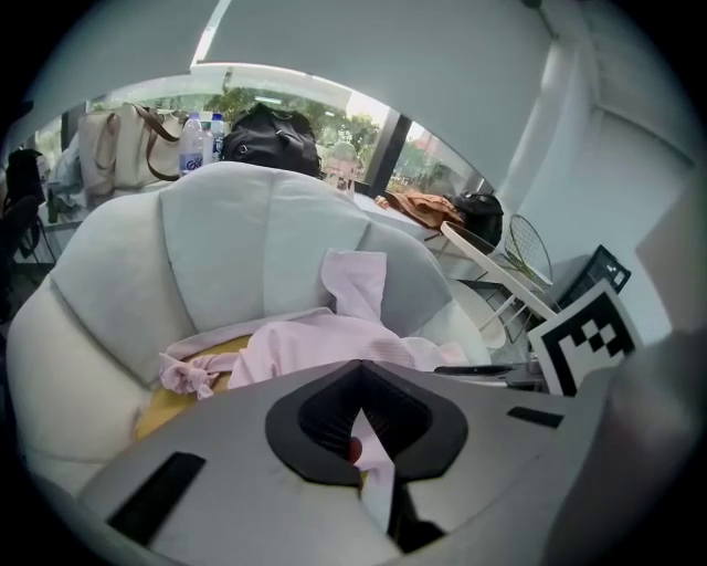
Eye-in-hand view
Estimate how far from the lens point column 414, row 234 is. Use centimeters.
68.8

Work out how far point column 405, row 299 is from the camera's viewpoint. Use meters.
0.331

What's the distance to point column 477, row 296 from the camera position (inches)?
31.0

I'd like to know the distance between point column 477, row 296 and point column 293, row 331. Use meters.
0.926

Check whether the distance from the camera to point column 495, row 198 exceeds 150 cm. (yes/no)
No.

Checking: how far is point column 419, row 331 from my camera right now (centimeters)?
33.9

